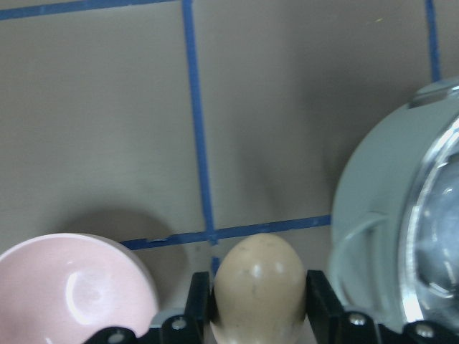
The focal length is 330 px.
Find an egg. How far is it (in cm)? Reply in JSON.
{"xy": [260, 279], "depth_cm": 14.1}
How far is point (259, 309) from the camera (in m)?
0.137
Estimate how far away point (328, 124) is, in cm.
34.5
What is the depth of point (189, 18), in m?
0.338
